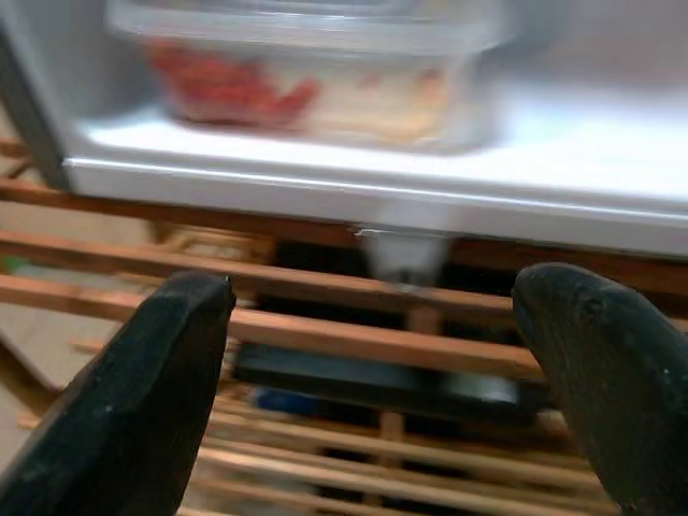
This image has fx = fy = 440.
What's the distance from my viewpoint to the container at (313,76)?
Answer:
20.1 centimeters
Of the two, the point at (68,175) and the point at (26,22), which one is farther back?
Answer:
the point at (68,175)
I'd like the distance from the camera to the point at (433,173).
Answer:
19.6 centimeters
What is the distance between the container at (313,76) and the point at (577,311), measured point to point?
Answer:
16.5 centimeters
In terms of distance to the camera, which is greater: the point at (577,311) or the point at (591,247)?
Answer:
the point at (591,247)
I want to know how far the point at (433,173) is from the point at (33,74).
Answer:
18.3 centimeters
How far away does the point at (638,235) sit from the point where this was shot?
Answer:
19.2 centimeters
